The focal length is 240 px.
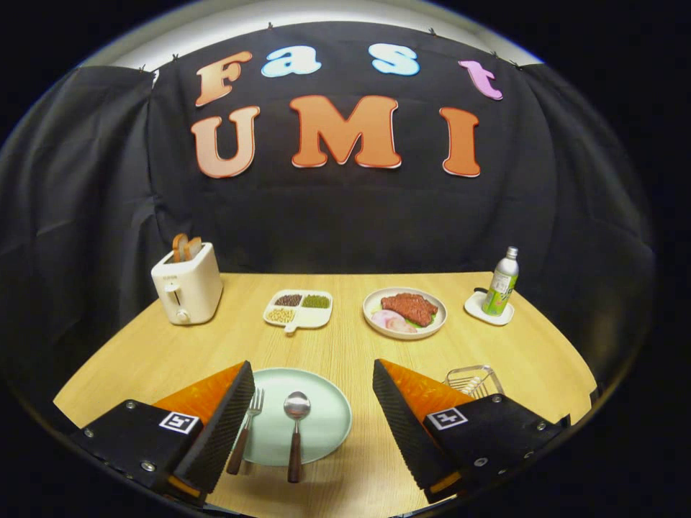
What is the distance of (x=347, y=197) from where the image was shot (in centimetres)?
75.3

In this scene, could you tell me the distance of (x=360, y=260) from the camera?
0.837 m

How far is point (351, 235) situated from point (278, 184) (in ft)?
1.044

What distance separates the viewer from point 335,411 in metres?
0.271

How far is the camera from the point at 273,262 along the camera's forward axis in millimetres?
850

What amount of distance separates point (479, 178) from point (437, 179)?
177 millimetres

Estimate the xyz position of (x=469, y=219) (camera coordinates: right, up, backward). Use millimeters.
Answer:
(460, 166, -773)

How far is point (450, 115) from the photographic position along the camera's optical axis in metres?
0.618

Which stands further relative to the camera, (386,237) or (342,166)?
(386,237)

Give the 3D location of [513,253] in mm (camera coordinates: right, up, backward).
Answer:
(392, 19, -443)

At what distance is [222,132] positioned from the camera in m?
0.651

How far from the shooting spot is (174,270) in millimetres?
407

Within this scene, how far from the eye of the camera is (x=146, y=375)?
267mm

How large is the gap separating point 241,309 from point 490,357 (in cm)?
59.4

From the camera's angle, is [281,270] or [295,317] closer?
[295,317]

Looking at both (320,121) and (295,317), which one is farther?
(320,121)

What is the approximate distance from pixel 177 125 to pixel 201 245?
0.655 m

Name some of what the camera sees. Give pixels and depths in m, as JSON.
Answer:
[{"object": "pale green plate", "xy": [324, 417], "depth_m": 0.259}, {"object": "spoon", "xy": [296, 432], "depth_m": 0.226}, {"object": "fork", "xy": [242, 437], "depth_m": 0.200}, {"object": "divided dish", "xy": [298, 311], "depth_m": 0.525}, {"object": "tabletop", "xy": [350, 338], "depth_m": 0.458}, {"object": "toaster", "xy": [188, 288], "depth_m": 0.419}]
